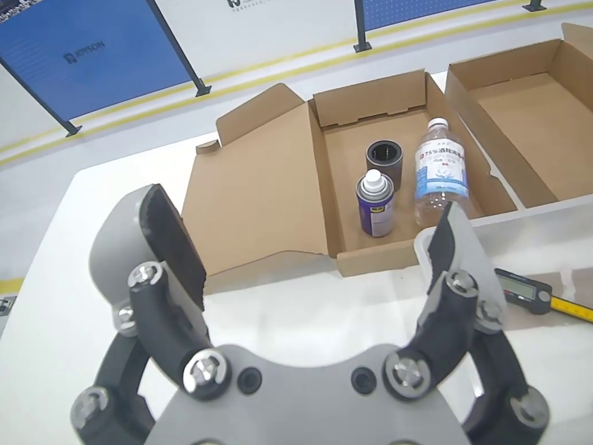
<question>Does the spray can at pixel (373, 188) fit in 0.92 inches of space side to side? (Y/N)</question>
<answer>N</answer>
